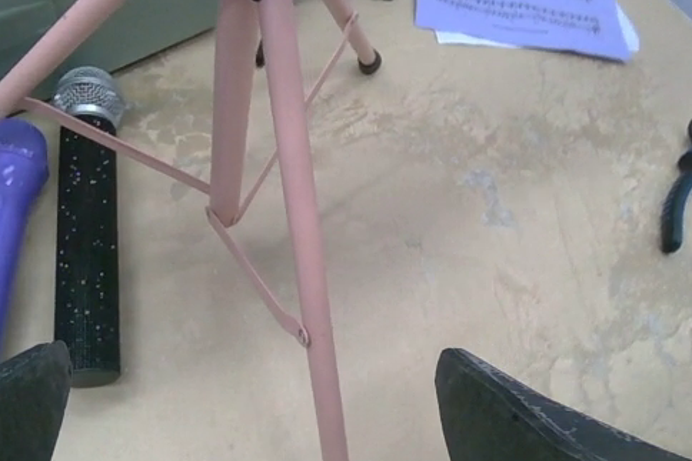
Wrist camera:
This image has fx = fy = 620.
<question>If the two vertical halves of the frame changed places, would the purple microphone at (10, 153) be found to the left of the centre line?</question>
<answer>No</answer>
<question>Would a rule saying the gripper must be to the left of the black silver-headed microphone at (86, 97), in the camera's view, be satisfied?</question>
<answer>No</answer>
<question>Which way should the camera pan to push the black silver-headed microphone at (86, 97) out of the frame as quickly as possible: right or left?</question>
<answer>Right</answer>
